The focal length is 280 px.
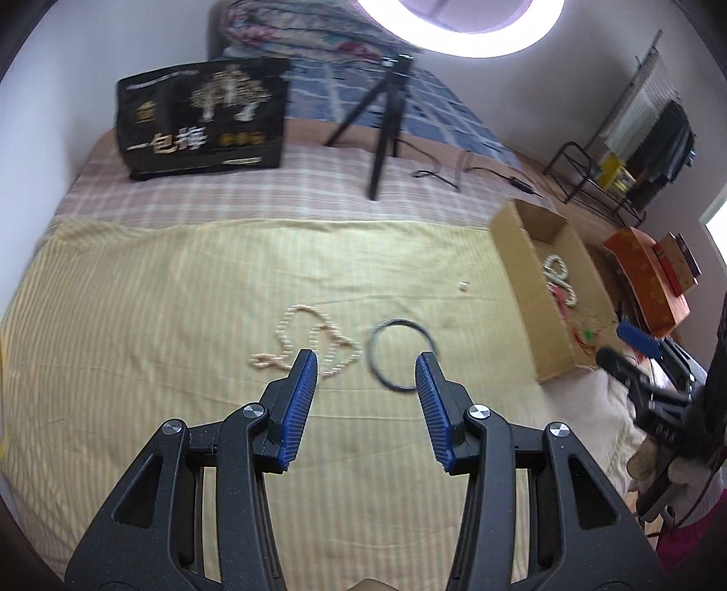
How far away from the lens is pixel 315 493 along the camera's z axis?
168 millimetres

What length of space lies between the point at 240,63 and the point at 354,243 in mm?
263

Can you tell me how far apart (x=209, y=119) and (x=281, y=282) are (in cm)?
22.9

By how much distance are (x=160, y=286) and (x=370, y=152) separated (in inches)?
14.40

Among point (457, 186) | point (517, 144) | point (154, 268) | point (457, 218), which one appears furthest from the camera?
point (517, 144)

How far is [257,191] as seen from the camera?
312 millimetres

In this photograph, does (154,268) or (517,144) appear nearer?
(154,268)

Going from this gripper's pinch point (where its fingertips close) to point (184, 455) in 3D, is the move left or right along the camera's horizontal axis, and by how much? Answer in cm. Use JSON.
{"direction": "left", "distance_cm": 5.0}

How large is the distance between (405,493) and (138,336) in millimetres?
263

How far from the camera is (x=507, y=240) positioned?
0.349 m

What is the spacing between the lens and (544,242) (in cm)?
42.7

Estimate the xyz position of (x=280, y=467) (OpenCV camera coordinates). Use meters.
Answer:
(-0.023, 0.050, 0.063)

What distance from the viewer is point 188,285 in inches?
8.79

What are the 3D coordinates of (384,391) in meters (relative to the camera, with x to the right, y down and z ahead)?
(0.017, 0.089, 0.228)

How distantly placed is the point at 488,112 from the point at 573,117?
0.786m

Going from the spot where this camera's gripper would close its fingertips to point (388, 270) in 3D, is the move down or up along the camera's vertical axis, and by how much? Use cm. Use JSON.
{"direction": "up", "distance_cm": 5.2}

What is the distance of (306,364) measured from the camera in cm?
10.6

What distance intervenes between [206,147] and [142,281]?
0.184 metres

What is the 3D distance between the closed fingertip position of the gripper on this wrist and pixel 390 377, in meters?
0.117

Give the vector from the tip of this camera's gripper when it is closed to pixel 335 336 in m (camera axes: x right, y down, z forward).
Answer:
(-0.025, 0.008, 0.111)

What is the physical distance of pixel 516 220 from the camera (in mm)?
327

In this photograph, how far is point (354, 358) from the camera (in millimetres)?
236

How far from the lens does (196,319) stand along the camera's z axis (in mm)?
211

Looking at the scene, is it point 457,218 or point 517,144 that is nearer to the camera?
point 457,218

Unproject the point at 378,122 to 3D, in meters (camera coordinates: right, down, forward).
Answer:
(0.031, -0.362, 0.543)

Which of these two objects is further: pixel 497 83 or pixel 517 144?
pixel 517 144

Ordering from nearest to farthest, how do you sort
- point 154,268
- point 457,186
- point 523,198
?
point 154,268 → point 457,186 → point 523,198
